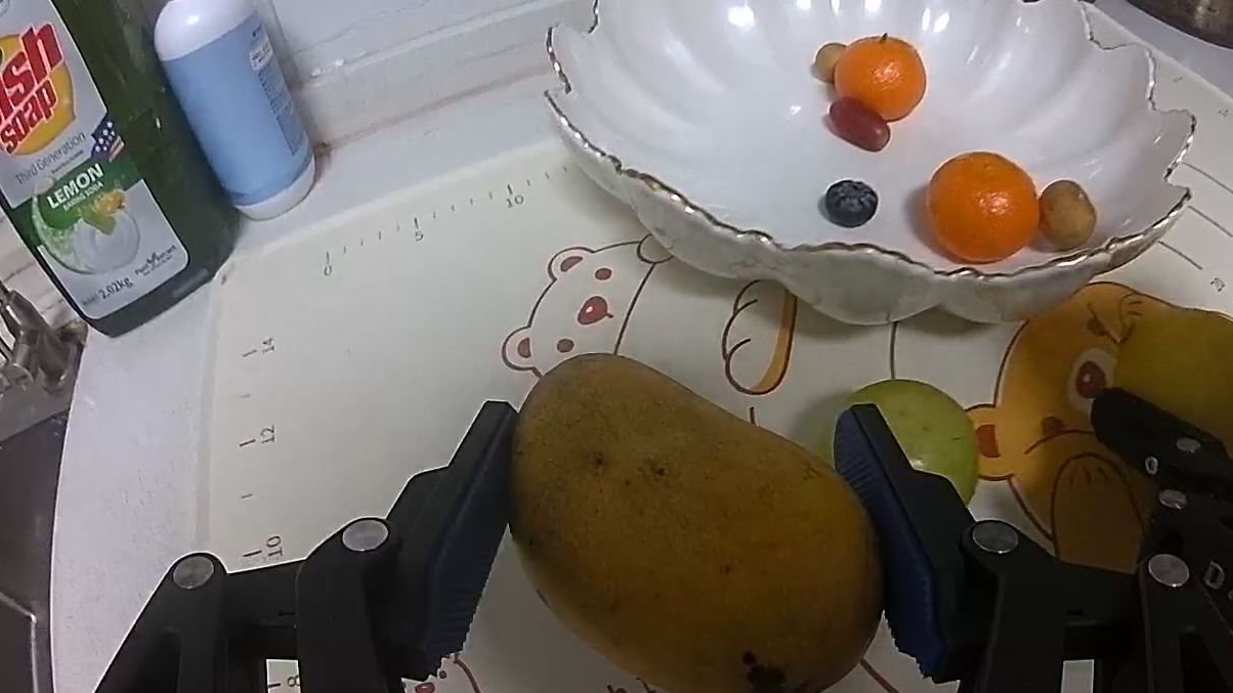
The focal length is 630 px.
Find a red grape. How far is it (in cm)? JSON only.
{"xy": [855, 123], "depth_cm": 28.5}
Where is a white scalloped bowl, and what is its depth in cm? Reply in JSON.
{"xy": [686, 70], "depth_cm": 32.6}
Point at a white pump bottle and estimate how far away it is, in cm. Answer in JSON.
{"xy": [225, 70], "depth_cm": 23.9}
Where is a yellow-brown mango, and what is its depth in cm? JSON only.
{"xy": [686, 530], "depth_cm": 8.4}
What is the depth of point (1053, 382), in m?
0.20
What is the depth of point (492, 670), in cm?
14.3
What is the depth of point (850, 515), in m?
0.09
